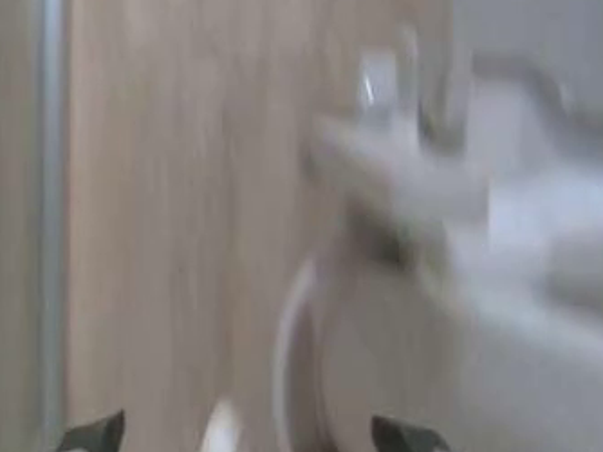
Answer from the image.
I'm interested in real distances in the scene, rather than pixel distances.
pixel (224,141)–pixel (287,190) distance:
10 centimeters
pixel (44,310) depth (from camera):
71 centimeters
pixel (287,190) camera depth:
81 centimeters
